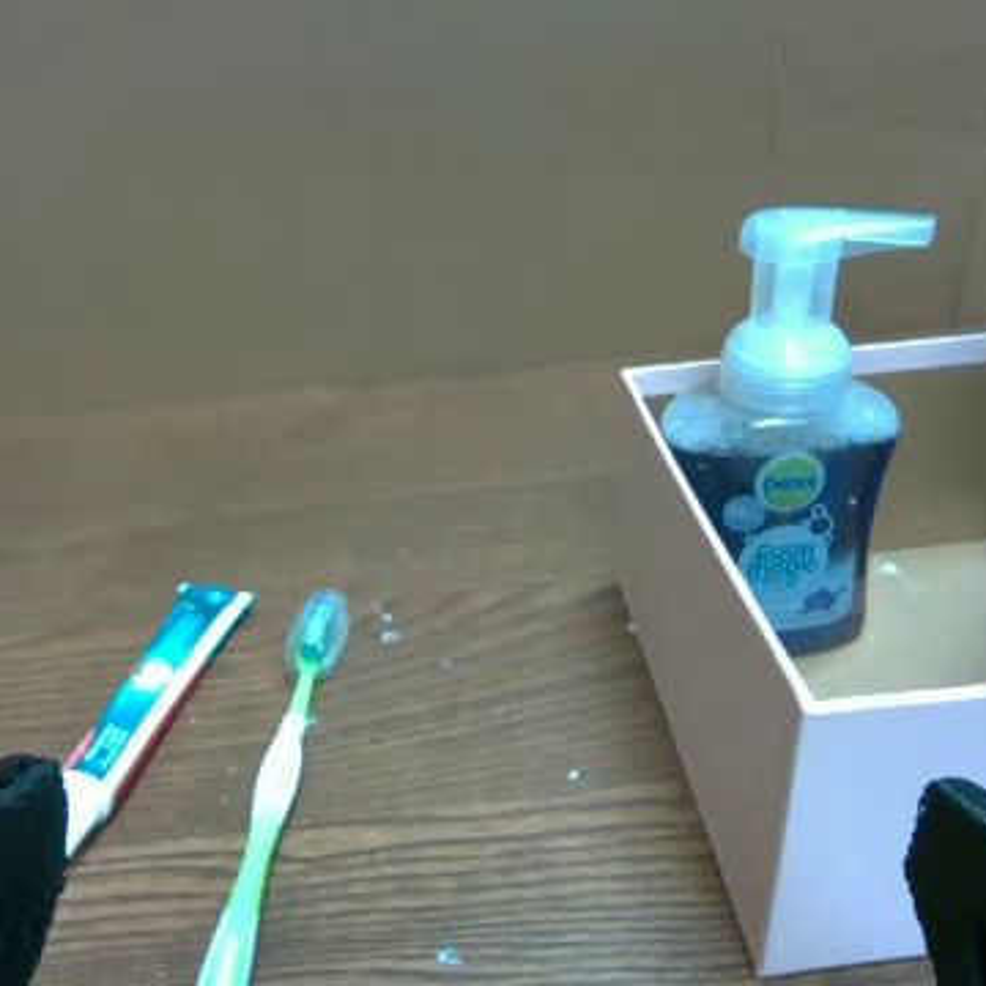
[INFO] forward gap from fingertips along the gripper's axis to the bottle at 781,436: 20.9 centimeters
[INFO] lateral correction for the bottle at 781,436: right
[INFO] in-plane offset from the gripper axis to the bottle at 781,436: right 10.1 centimeters / down 4.3 centimeters
